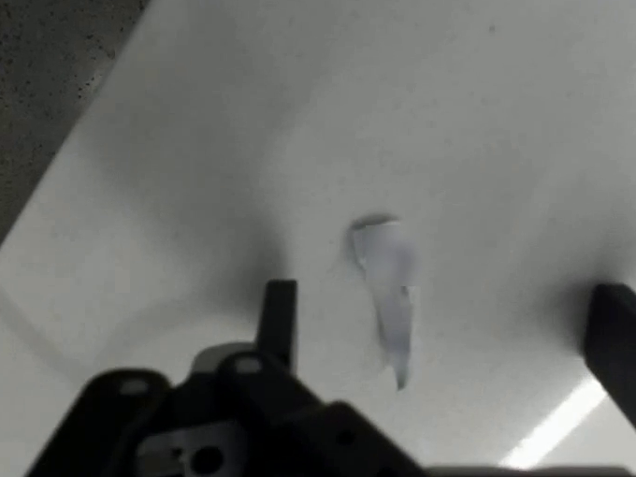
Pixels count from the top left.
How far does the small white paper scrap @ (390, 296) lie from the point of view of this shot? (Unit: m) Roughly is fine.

Roughly 0.17m

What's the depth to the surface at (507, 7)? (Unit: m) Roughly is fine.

Roughly 0.15m

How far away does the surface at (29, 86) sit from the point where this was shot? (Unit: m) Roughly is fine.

Roughly 1.05m

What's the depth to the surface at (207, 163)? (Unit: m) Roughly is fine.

Roughly 0.16m

